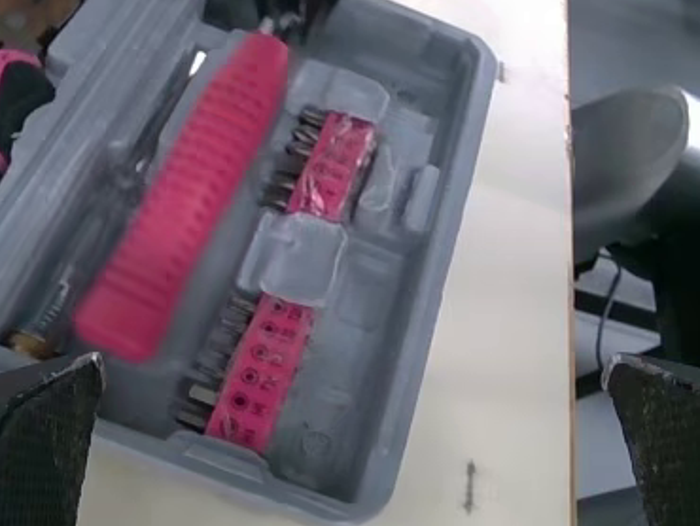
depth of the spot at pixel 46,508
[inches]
Roughly 3.0 inches.
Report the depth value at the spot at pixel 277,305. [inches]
Roughly 8.1 inches.
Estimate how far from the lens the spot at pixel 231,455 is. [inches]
Roughly 6.9 inches.
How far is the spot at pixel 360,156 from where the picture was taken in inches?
Roughly 9.6 inches.
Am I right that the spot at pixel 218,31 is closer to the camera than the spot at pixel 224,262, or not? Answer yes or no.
No.
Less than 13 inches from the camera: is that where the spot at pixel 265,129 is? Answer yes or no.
Yes.
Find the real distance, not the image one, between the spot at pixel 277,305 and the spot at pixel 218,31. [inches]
Roughly 4.4 inches.
